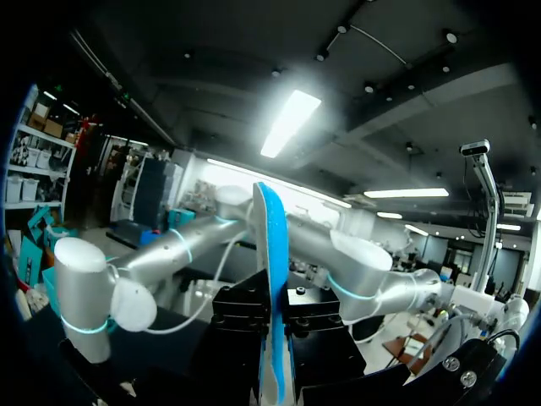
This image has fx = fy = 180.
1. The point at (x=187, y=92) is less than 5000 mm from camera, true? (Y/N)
Y
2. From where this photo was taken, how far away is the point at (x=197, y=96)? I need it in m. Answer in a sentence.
The estimated depth of the point at (x=197, y=96) from the camera is 2.938 m.
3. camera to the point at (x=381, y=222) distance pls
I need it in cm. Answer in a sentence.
The range from the camera to the point at (x=381, y=222) is 537.6 cm.
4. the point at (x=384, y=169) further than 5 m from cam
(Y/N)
N
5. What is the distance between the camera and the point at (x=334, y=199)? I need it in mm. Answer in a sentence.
From where the picture was taken, the point at (x=334, y=199) is about 5458 mm away.
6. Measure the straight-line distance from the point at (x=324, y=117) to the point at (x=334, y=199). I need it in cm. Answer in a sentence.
The vector from the point at (x=324, y=117) to the point at (x=334, y=199) has a length of 324.4 cm.
